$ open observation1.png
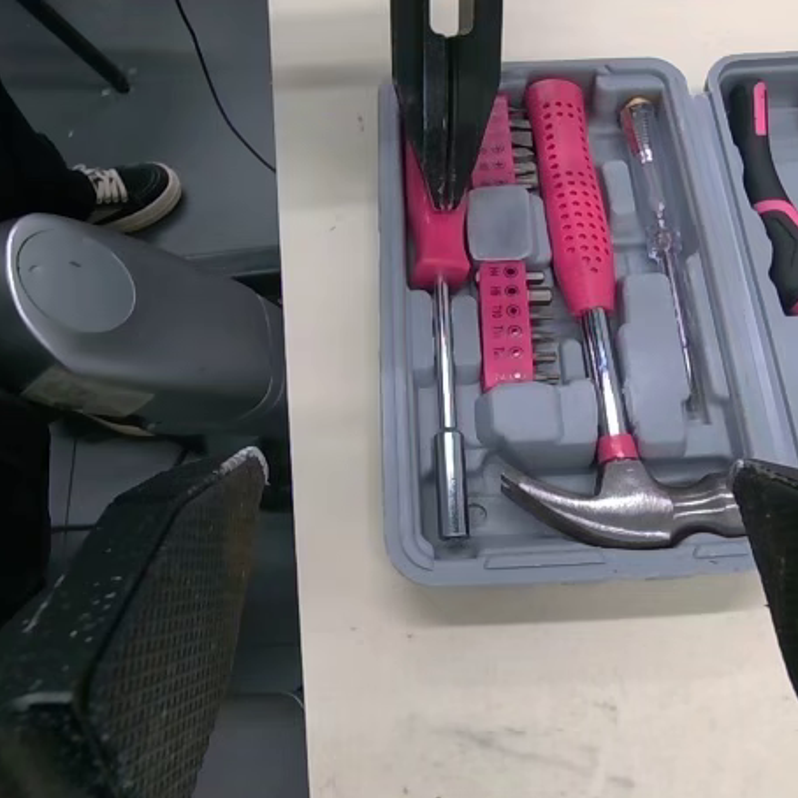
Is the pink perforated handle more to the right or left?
right
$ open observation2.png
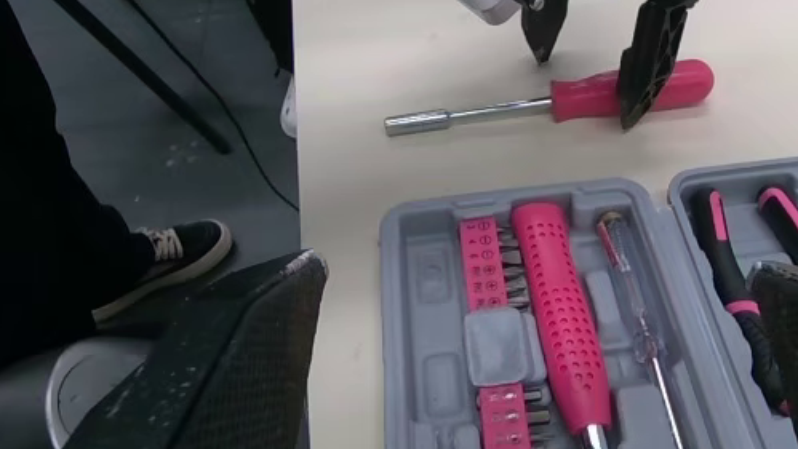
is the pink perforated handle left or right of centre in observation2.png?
right
